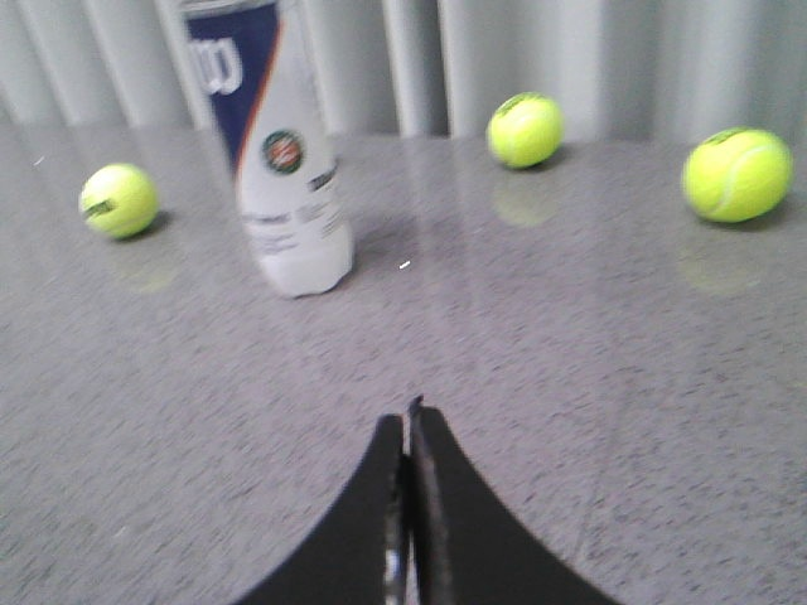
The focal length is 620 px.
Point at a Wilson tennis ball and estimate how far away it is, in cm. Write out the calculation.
Pixel: (119, 204)
Edge pixels: (92, 228), (146, 174)
Span in pixels = sqrt((146 - 92)^2 + (228 - 174)^2) = 76 px
Actual span ≈ 7.2 cm
Distance = focal length * actual span / span in pixels = 620 * 7.2 / 76 = 58.7 cm
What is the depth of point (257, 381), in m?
0.388
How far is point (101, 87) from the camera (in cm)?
95.3
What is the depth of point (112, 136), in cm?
93.8
